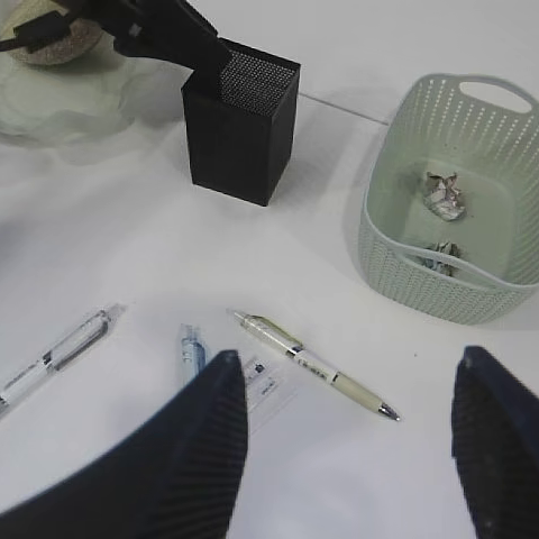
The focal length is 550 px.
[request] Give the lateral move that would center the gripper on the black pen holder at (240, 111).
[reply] left 0.074m
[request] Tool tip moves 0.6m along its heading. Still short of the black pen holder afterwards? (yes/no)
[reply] no
